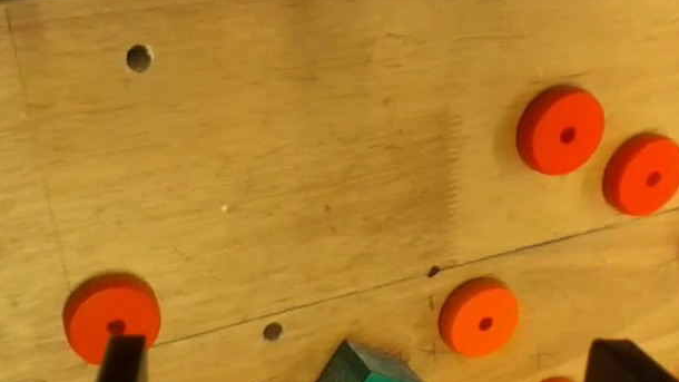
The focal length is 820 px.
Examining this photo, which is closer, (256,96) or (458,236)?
(256,96)

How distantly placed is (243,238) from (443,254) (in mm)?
96

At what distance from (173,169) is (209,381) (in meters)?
0.10

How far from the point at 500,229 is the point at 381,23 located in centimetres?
11.6

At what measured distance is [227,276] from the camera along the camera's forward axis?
32.9 centimetres

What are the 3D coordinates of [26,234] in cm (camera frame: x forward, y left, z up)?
(28.6, 11.4, -1.5)

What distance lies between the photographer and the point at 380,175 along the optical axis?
1.124 ft

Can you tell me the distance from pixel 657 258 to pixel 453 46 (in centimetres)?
17.2

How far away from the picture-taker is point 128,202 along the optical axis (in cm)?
29.9

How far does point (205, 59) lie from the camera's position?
29.3 centimetres

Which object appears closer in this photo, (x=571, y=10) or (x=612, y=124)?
(x=571, y=10)

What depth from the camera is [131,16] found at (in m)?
0.28

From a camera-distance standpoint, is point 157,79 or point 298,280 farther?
point 298,280

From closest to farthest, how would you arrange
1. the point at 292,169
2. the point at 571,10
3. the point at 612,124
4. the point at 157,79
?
1. the point at 157,79
2. the point at 292,169
3. the point at 571,10
4. the point at 612,124

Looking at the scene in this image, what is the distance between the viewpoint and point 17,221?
283 mm

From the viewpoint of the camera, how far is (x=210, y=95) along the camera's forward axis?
0.30 m

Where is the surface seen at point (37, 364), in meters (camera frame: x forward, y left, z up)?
(0.306, 0.119, -0.068)

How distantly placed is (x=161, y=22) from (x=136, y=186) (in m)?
0.06

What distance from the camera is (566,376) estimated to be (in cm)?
43.5

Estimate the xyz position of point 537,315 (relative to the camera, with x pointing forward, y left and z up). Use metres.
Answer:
(0.410, -0.094, -0.061)

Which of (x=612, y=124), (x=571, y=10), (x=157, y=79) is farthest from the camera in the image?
(x=612, y=124)

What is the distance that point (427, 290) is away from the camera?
14.78 inches

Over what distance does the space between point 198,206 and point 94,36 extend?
76mm
